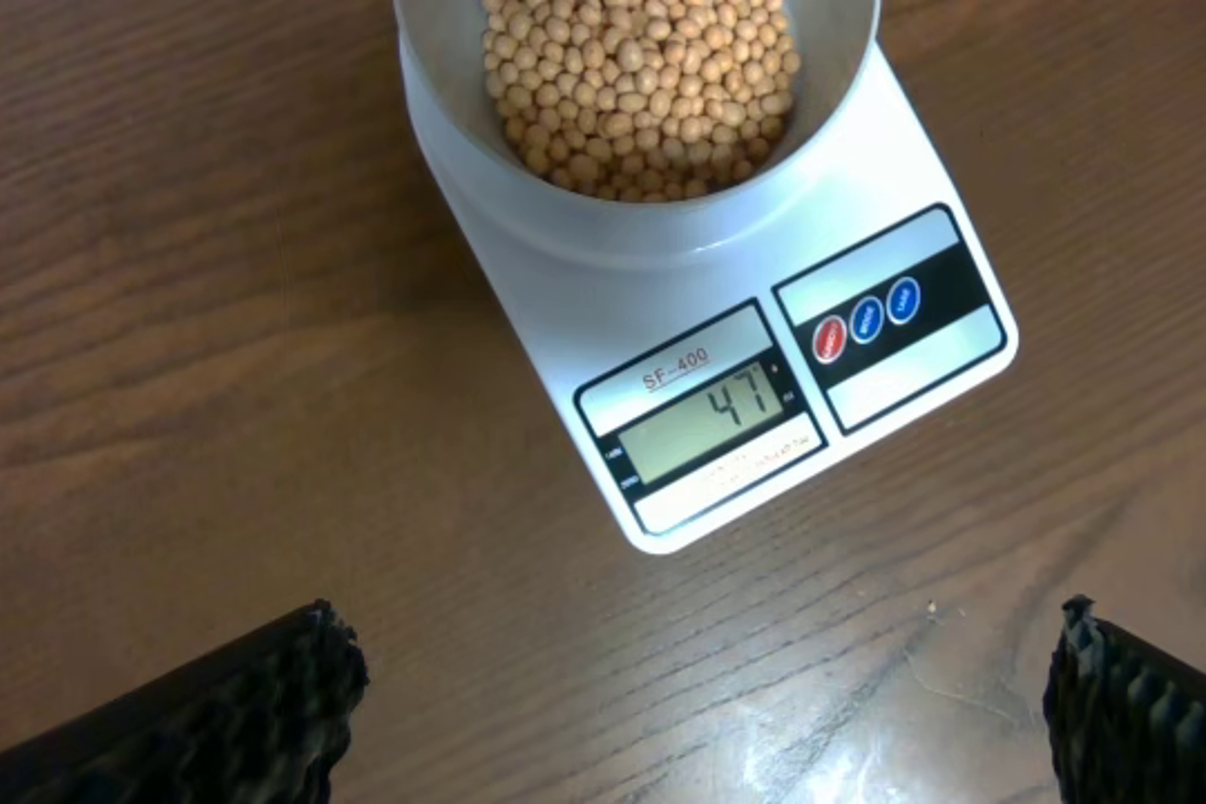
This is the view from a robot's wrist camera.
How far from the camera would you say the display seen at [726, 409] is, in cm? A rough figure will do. Roughly 24 centimetres.
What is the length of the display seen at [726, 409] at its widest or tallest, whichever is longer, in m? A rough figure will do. It's about 0.05 metres long.
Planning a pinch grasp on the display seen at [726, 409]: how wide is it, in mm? I'd say 18 millimetres.
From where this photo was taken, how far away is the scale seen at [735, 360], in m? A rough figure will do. The scale seen at [735, 360] sits about 0.24 metres away.
